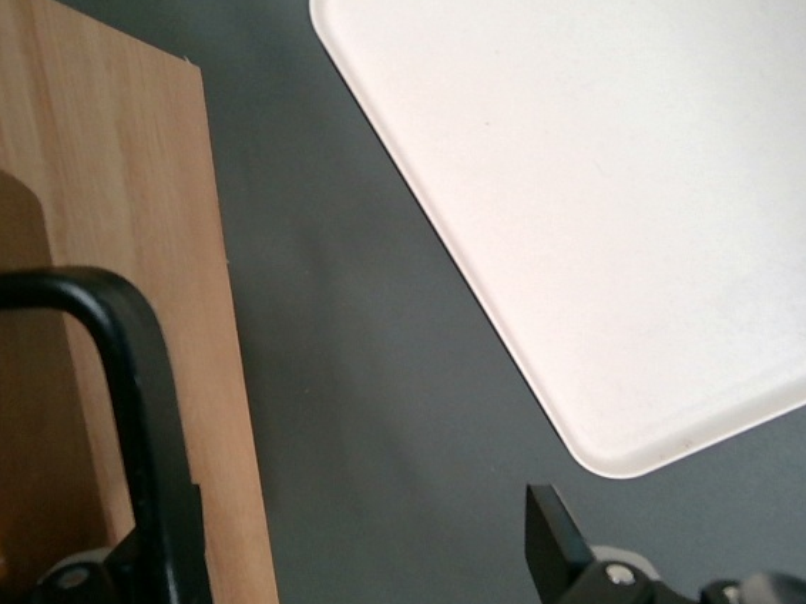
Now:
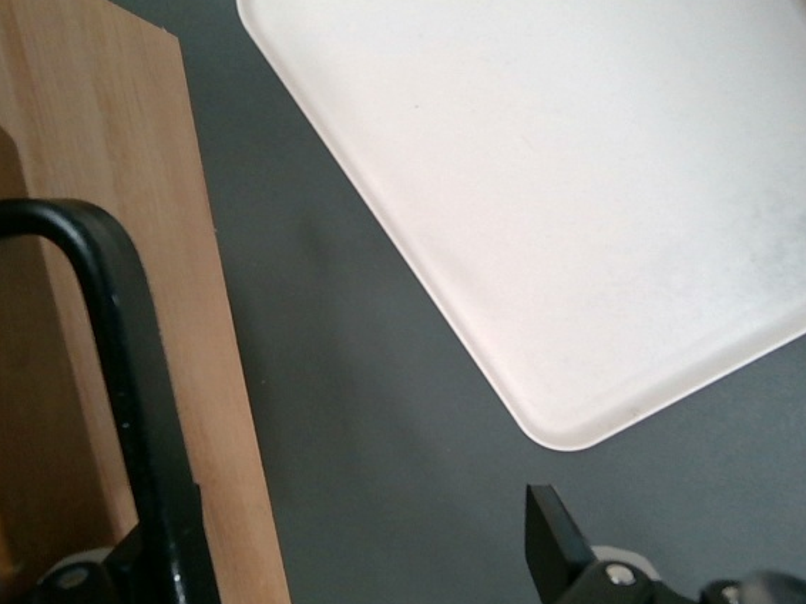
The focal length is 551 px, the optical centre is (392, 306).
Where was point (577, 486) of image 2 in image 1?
[621, 513]
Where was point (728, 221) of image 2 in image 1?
[798, 259]
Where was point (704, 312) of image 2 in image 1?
[765, 348]
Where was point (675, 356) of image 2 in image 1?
[732, 391]
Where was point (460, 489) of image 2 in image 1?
[501, 510]
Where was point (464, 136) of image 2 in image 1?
[535, 156]
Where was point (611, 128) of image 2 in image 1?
[686, 159]
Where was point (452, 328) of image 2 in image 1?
[506, 349]
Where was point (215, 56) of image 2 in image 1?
[281, 58]
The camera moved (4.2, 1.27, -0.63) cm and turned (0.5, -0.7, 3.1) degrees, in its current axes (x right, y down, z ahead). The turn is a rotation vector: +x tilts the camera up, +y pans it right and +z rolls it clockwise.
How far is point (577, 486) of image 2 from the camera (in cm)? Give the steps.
Match in image 1: (621, 513)
Lens distortion: small
Corrected for the turn = (621, 513) rotated by (-0.5, 0.7, -3.1) degrees = (641, 507)
Disparity in x = 641 - 577 = 64 px
Pixels from centre = 641 - 392 = 249 px
Depth = (focal length * move right - pixels from centre * move ahead) / disparity = (551 * 4.2 - 249 * (-0.63)) / 64 = (2314.2 - (-156.87)) / 64 = 2471.07 / 64 = 38.6 cm
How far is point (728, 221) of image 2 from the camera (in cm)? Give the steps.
Match in image 1: (798, 259)
Lens distortion: small
Corrected for the turn = (798, 259) rotated by (-0.5, 0.7, -3.1) degrees = (805, 241)
Disparity in x = 805 - 728 = 77 px
Pixels from centre = 805 - 392 = 413 px
Depth = (focal length * move right - pixels from centre * move ahead) / disparity = (551 * 4.2 - 413 * (-0.63)) / 77 = (2314.2 - (-260.19)) / 77 = 2574.39 / 77 = 33.4 cm
